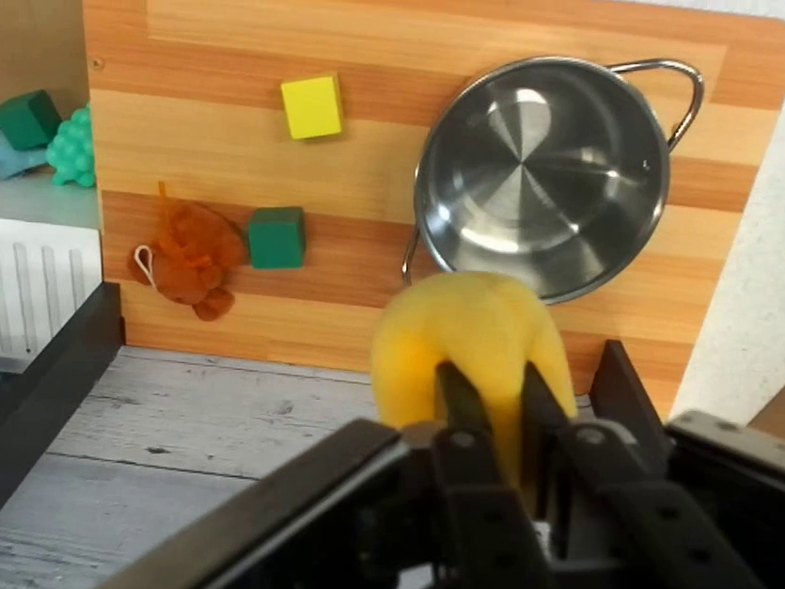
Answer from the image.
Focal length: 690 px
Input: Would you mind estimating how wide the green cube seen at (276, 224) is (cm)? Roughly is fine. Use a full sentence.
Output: The true width of the green cube seen at (276, 224) is 3 centimeters.
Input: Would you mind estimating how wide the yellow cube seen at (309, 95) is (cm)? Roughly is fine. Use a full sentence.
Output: The yellow cube seen at (309, 95) has a width of 3 centimeters.
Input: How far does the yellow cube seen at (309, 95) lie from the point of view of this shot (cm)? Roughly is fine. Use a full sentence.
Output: The distance between the lens and the yellow cube seen at (309, 95) is 37 centimeters.
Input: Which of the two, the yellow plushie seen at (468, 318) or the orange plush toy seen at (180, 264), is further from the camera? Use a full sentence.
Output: As for the yellow plushie seen at (468, 318) and the orange plush toy seen at (180, 264), the farther away is the orange plush toy.
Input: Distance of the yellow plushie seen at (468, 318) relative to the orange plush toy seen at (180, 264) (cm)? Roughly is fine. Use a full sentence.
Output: The distance from the orange plush toy seen at (180, 264) to the yellow plushie seen at (468, 318) is 29 centimeters.
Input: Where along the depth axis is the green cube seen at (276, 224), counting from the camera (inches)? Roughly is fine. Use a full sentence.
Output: The camera sees the green cube seen at (276, 224) at a depth of 16 inches.
